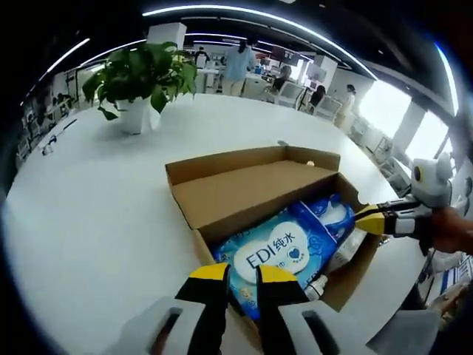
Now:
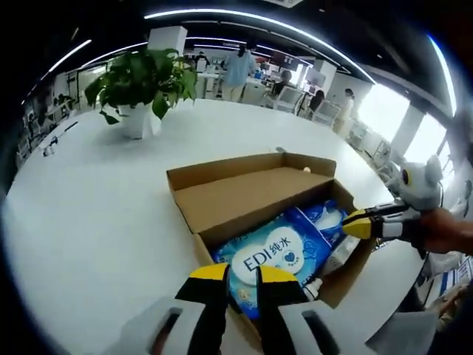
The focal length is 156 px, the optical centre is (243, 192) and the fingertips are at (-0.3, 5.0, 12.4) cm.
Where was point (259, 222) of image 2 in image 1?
[262, 217]
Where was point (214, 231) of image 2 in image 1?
[215, 226]
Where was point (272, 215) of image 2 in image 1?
[276, 209]
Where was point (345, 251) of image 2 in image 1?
[351, 247]
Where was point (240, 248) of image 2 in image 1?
[242, 245]
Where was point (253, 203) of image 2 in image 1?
[255, 197]
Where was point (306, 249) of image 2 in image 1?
[311, 245]
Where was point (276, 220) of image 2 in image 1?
[280, 215]
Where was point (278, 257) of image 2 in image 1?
[282, 253]
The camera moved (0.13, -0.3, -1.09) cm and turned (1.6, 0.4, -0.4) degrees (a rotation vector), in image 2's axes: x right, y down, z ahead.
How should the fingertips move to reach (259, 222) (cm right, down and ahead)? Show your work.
In image 1: (262, 217)
Lens distortion: small
Without the rotation = (262, 217) rotated by (-1.6, -0.4, 0.4) degrees = (261, 222)
Disparity in x = 261 - 259 = 2 px, too small to triangulate
Depth ~ 21.7 cm
Right of the camera = (x - centre x) * depth / focal length = (259 - 243) * 21.7 / 156 = 2.2 cm
Down from the camera = (y - centre y) * depth / focal length = (222 - 192) * 21.7 / 156 = 4.2 cm
Offset = (right, down, depth) - fingertips = (2.2, 4.2, 21.7) - (-0.3, 5.0, 12.4) = (2.5, -0.8, 9.3) cm
Would closing now pinch that exact spot? no
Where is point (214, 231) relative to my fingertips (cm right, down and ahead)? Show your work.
In image 1: (215, 226)
Lens distortion: small
Without the rotation = (215, 226) rotated by (-1.6, -0.4, 0.4) degrees = (213, 230)
Disparity in x = 213 - 214 = -1 px, too small to triangulate
Depth ~ 16.5 cm
Right of the camera ~ -3.2 cm
Down from the camera ~ 4.2 cm
Offset = (right, down, depth) - fingertips = (-3.2, 4.2, 16.5) - (-0.3, 5.0, 12.4) = (-2.9, -0.8, 4.1) cm
Would closing now pinch that exact spot? no
